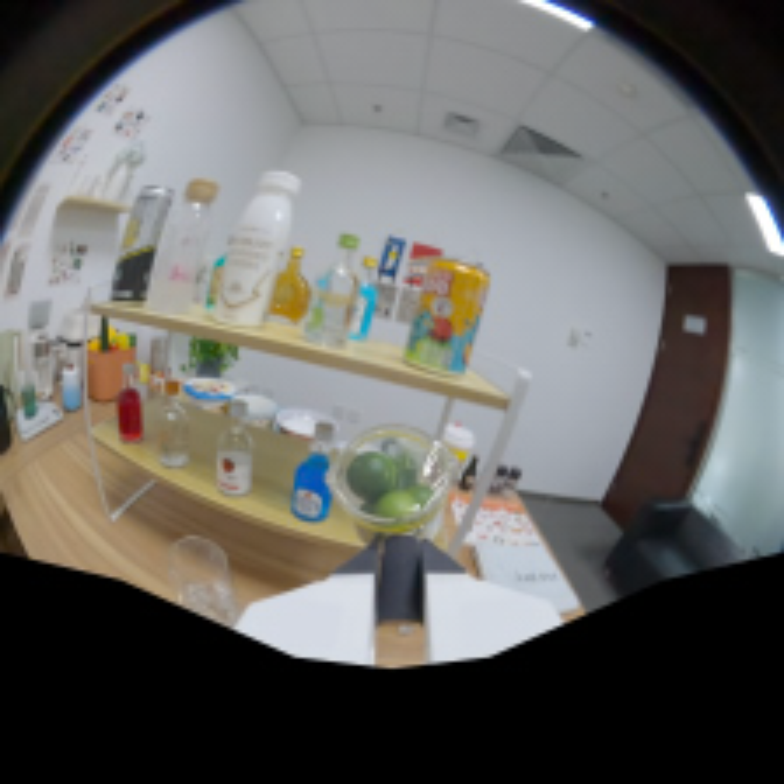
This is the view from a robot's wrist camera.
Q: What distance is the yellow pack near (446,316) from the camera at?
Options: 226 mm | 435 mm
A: 226 mm
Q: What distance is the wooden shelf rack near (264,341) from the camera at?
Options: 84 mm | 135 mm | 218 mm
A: 218 mm
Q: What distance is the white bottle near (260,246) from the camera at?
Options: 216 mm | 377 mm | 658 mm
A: 216 mm
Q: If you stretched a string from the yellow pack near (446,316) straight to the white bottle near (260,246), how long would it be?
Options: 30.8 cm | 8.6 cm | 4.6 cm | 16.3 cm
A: 16.3 cm
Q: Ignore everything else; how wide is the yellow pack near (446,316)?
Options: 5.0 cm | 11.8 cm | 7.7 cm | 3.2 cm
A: 5.0 cm
